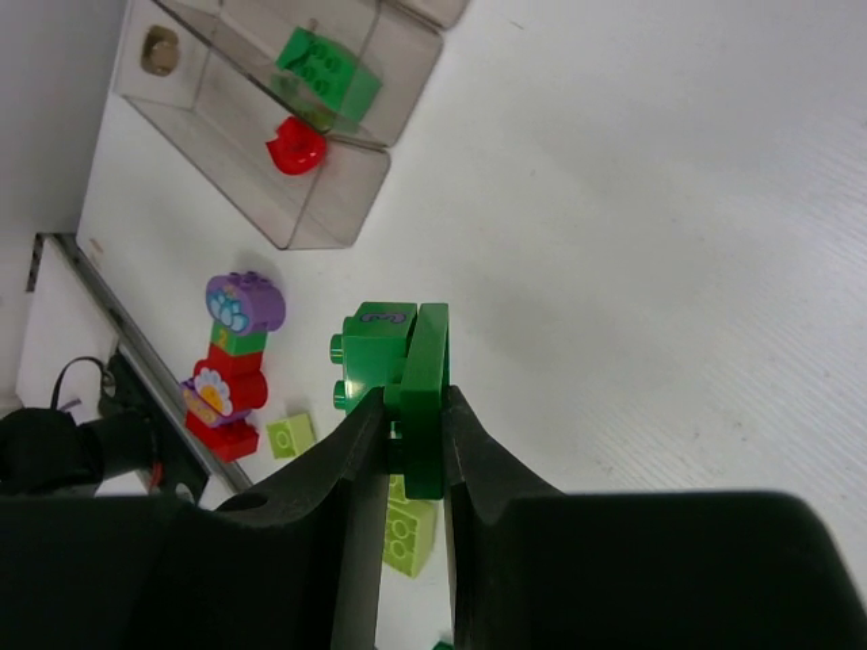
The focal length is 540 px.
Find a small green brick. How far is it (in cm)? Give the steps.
Position in the image: (290, 434)
Edges: (271, 443), (313, 431)
Size in pixels = sqrt((313 - 271)**2 + (443 - 431)**2) = 44 px
True size ~ 3.5 cm
Distance = focal length * true size / size in pixels = 540 * 3.5 / 44 = 43.0 cm
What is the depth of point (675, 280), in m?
0.266
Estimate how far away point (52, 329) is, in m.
0.685
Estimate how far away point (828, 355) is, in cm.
23.4
